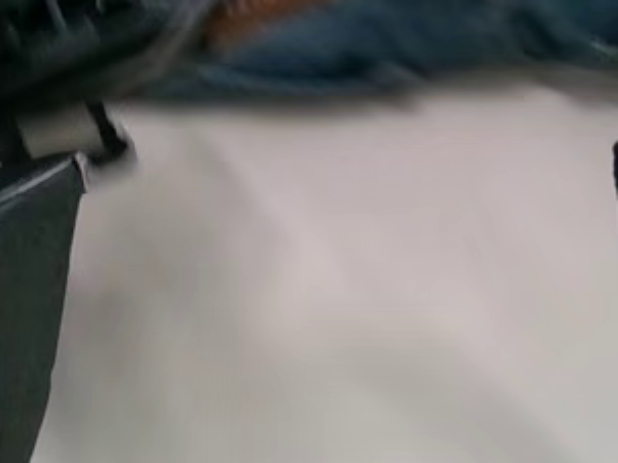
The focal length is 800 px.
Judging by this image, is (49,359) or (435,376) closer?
(49,359)

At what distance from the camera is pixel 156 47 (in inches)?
5.17

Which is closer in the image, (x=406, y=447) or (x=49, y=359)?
(x=49, y=359)

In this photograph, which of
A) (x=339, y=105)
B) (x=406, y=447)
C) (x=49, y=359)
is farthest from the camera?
(x=339, y=105)

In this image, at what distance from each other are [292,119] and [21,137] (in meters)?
0.144

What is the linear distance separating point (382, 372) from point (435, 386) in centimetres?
1.7

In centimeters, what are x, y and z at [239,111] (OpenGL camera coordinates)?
(-2.8, 4.9, -31.4)

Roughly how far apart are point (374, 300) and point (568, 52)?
0.097 meters

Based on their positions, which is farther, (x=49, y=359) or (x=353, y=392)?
(x=353, y=392)

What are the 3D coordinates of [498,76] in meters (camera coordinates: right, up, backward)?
(0.063, 0.052, -0.259)

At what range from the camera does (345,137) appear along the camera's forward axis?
279mm

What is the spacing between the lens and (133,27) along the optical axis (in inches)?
5.06

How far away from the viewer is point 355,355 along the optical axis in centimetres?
23.1

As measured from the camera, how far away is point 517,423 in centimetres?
19.8

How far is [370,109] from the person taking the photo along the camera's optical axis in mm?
281

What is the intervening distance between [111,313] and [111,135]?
119 millimetres

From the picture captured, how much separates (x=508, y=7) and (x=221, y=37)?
0.488 ft

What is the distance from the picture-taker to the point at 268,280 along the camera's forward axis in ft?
0.859

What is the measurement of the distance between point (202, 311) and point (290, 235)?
3.8 cm

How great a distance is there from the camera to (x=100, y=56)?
0.445 feet

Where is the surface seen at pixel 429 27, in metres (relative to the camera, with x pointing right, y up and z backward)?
(0.041, 0.070, -0.265)

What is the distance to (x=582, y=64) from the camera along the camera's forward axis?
240 mm

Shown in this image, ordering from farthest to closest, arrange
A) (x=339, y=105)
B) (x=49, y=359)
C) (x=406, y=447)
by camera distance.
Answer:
(x=339, y=105) → (x=406, y=447) → (x=49, y=359)
